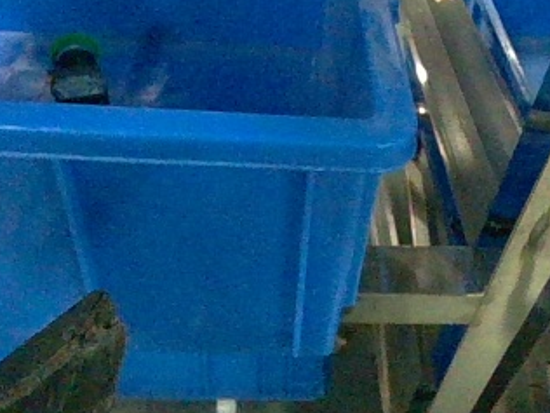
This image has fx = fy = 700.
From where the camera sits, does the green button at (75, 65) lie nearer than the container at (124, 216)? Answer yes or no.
no

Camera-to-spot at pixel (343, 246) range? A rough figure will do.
Its depth is about 321 mm.

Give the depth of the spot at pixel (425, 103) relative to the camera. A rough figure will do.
I'd estimate 640 mm.

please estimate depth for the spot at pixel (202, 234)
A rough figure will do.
It's 315 mm away.

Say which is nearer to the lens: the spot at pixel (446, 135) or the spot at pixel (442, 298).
That's the spot at pixel (442, 298).

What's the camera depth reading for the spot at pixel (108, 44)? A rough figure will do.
It's about 618 mm away.

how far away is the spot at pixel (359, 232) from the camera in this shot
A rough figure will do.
It's roughly 323 mm from the lens.

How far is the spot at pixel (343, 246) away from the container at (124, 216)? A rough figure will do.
Roughly 97 mm in a straight line.

